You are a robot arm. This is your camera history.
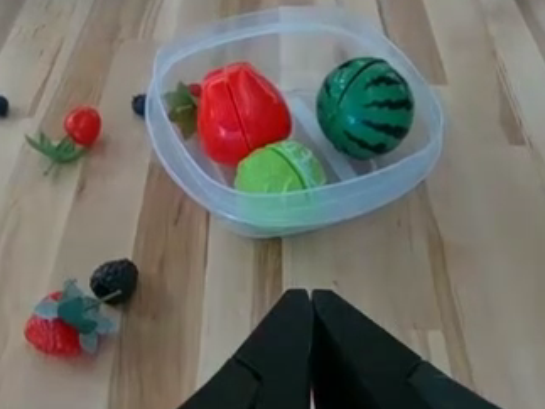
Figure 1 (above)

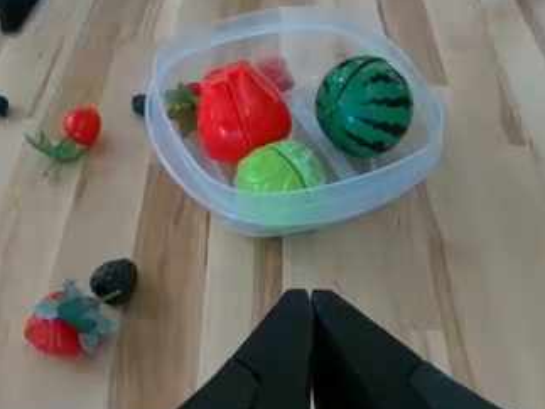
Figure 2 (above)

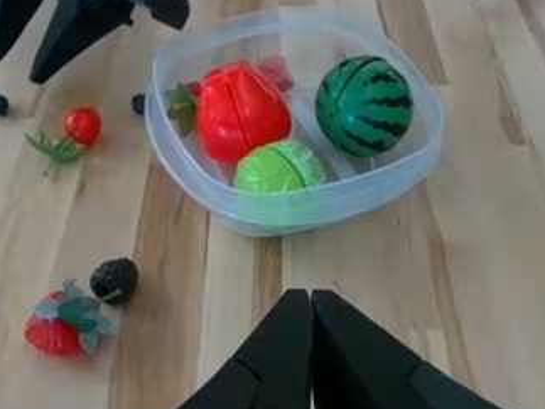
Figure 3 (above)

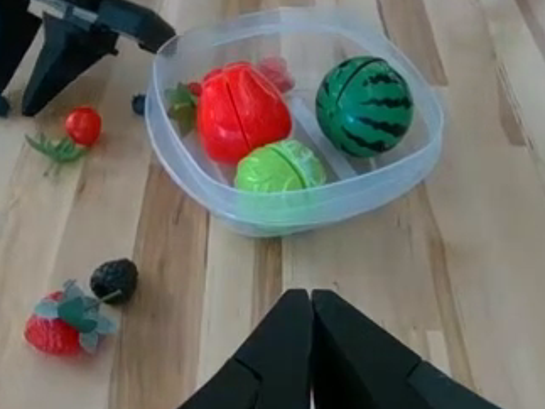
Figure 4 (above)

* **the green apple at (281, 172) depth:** 30 centimetres
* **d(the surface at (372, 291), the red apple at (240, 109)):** 13 centimetres
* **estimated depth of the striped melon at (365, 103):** 32 centimetres
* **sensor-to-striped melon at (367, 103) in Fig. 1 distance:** 32 centimetres
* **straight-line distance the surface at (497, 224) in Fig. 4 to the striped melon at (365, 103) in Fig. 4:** 12 centimetres
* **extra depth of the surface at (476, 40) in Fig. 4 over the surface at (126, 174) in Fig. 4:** 12 centimetres
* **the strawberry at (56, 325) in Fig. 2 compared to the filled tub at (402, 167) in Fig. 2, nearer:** the strawberry
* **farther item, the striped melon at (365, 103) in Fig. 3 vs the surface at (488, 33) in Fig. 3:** the surface at (488, 33) in Fig. 3
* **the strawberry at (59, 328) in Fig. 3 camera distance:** 27 centimetres
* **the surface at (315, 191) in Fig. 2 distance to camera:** 29 centimetres
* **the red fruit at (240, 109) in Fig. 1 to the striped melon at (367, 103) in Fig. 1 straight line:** 7 centimetres
